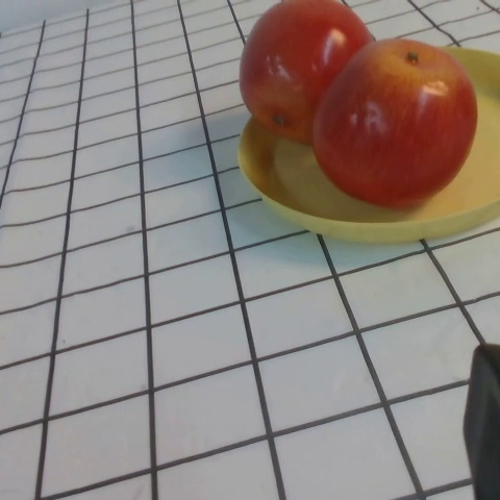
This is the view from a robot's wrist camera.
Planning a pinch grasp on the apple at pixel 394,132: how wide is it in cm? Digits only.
7.5
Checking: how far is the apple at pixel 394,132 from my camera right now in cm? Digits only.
29.0
